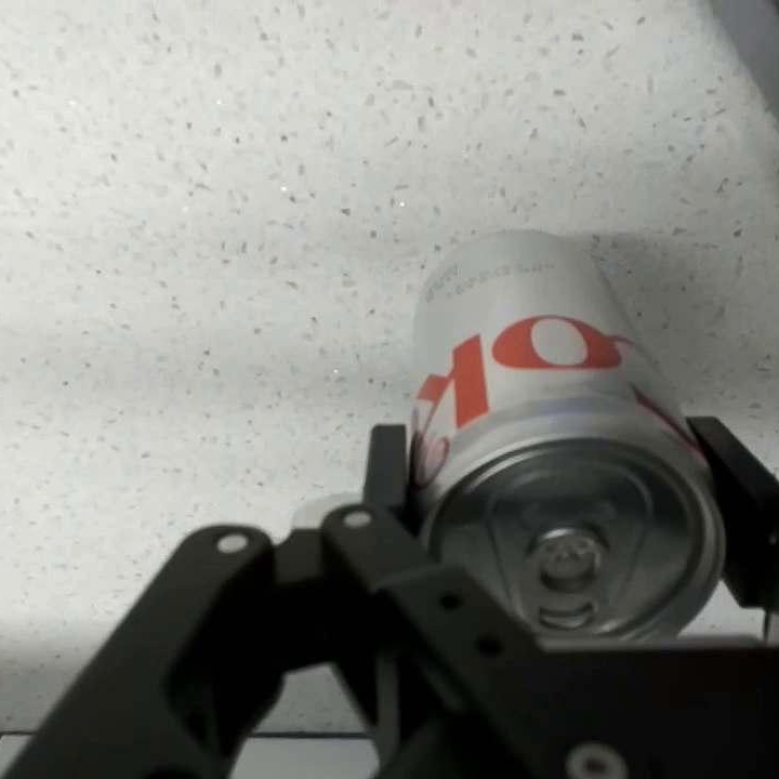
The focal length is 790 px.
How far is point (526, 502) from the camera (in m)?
0.138
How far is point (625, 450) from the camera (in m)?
0.134
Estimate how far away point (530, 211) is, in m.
0.255
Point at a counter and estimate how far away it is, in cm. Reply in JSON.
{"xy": [133, 272], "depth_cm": 27.2}
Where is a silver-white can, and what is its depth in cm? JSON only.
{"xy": [562, 433], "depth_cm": 13.3}
